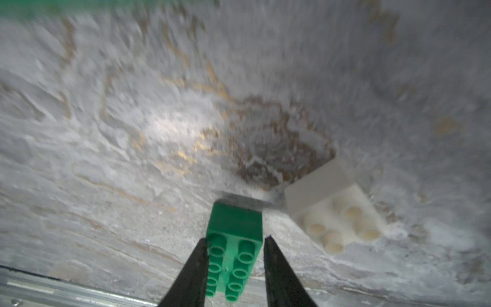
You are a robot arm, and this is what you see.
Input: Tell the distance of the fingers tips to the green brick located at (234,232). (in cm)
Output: 0.8 cm
